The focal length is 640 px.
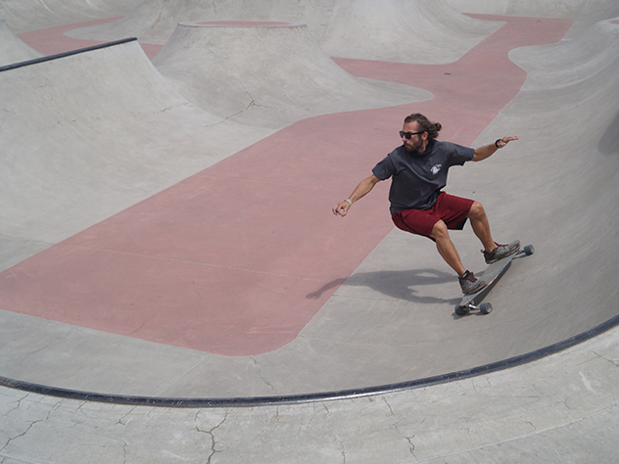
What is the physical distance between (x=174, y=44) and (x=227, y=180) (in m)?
6.27

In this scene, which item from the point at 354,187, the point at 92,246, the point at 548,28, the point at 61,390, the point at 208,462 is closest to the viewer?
the point at 208,462

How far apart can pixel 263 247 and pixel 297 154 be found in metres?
3.19

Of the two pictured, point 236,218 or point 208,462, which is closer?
point 208,462

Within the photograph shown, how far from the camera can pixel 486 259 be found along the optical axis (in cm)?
522

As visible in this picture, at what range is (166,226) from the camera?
7306 mm

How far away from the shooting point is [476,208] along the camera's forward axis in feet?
15.6

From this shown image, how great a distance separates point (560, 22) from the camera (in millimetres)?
21988

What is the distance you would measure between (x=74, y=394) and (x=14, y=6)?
853 inches

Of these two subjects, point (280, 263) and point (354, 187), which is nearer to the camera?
point (280, 263)

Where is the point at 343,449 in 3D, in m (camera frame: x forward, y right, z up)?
(2.58, 0.14, -0.87)

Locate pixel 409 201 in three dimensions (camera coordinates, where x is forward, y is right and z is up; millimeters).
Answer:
(4727, 751, 231)

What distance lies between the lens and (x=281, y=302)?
5.69 meters

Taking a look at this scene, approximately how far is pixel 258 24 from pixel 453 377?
1193 centimetres

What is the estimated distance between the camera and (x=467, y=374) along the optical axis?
297 cm

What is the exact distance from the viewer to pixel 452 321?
493cm

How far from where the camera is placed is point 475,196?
7.78m

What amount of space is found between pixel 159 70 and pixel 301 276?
25.6 feet

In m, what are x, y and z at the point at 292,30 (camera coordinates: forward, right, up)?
(13.32, -0.36, 4.23)

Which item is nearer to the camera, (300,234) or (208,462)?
(208,462)

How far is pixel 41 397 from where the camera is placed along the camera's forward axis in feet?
10.4

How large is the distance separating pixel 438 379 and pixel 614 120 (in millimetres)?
6753

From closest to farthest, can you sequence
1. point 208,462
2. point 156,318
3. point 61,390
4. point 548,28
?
point 208,462, point 61,390, point 156,318, point 548,28
